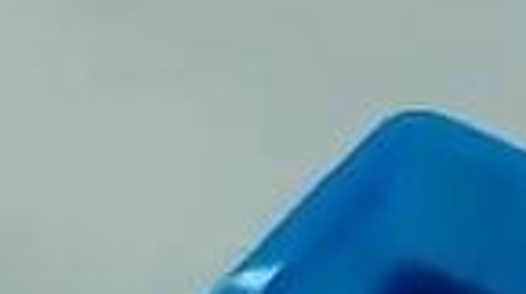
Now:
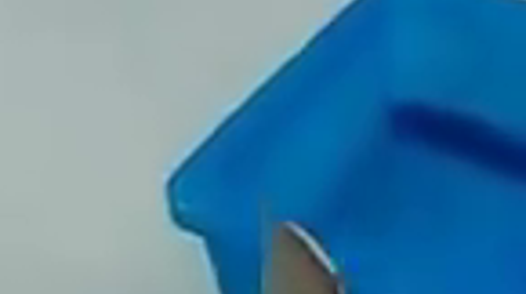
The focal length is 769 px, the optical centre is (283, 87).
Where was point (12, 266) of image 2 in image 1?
out of view
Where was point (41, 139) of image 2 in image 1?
out of view
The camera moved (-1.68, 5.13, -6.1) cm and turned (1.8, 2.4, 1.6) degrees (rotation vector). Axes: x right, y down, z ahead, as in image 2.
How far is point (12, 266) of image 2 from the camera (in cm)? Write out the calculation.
Same point in image 1: out of view, so can't triangulate
Depth ~ 24.2 cm
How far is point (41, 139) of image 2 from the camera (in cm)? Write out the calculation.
Same point in image 1: out of view, so can't triangulate
Depth ~ 29.3 cm
